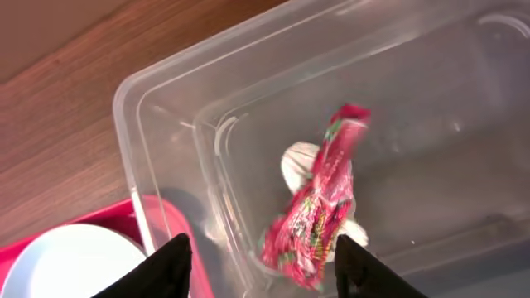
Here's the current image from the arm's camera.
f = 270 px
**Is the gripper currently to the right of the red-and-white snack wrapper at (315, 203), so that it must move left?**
Nope

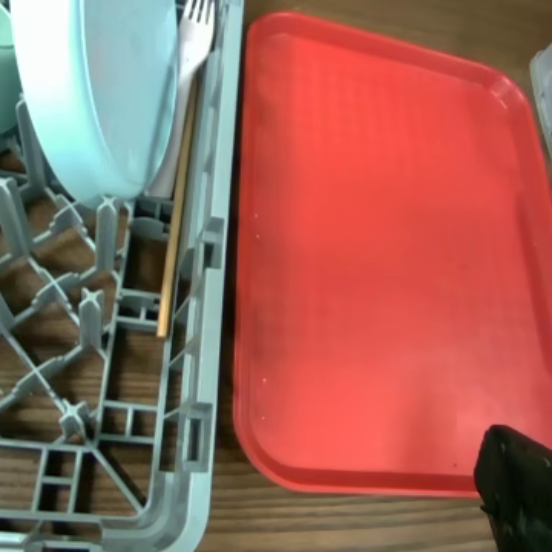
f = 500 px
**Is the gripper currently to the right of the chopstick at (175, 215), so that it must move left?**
Yep

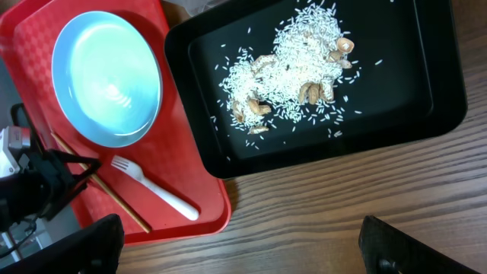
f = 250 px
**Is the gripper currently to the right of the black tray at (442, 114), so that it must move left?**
Nope

